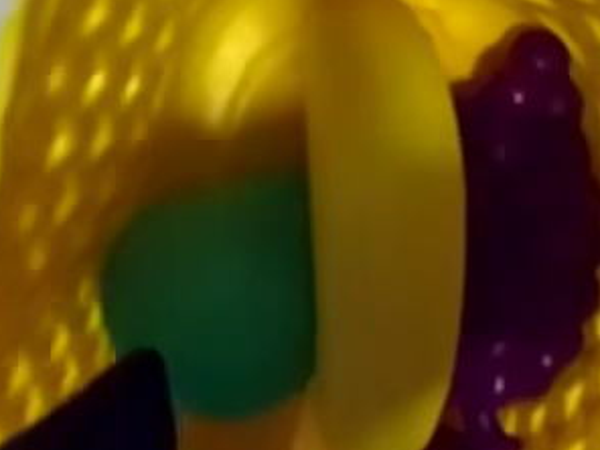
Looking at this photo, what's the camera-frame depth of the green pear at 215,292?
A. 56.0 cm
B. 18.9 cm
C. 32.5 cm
B
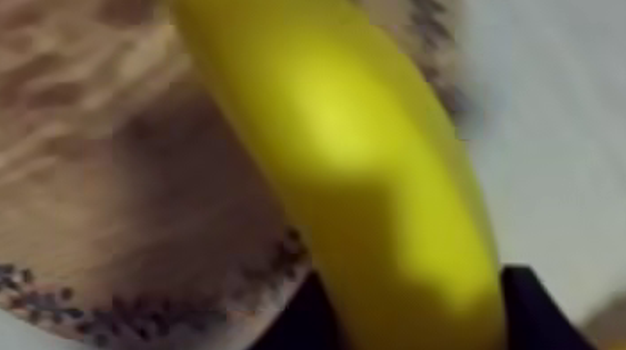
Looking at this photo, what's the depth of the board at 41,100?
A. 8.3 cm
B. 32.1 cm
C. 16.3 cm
B
